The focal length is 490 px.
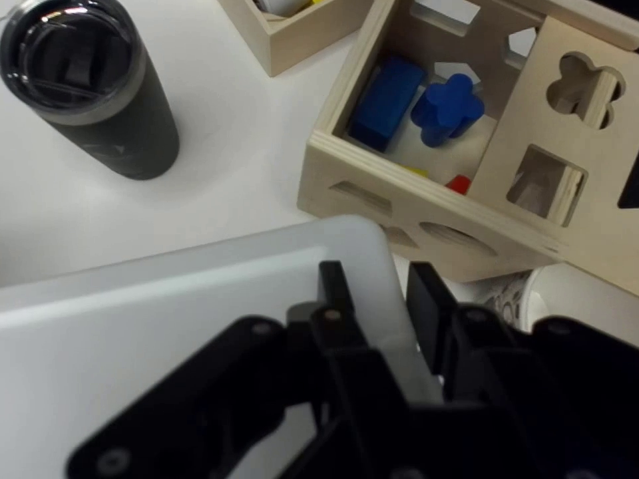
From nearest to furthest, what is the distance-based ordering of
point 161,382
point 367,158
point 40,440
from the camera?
point 161,382 → point 40,440 → point 367,158

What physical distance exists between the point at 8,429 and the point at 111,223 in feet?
0.703

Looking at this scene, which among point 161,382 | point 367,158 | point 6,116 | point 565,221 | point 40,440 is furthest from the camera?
point 6,116

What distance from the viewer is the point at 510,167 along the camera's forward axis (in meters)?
0.264

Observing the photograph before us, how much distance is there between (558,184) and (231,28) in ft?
0.912

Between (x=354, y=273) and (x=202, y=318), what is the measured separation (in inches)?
2.26

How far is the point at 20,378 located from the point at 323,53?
328 mm

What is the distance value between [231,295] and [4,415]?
95 mm

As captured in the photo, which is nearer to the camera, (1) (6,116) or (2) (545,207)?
(2) (545,207)

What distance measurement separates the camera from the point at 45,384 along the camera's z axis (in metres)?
0.174

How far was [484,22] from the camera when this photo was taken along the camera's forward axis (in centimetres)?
30.6

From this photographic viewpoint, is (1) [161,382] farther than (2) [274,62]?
No

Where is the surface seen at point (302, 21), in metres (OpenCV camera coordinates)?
(-0.013, -0.156, 0.349)

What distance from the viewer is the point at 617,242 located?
0.858 ft

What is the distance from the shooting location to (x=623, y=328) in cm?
32.5

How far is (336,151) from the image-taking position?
0.800 feet

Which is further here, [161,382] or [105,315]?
[105,315]

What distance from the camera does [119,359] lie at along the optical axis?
17.5 cm

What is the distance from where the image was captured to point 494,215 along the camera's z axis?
24.7 centimetres

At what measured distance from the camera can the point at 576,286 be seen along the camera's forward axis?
0.329m

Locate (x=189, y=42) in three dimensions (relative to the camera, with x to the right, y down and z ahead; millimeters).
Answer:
(-107, -162, 394)

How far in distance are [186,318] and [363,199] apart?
0.500 feet

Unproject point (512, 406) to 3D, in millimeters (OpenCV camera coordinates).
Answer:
(34, 30, 90)
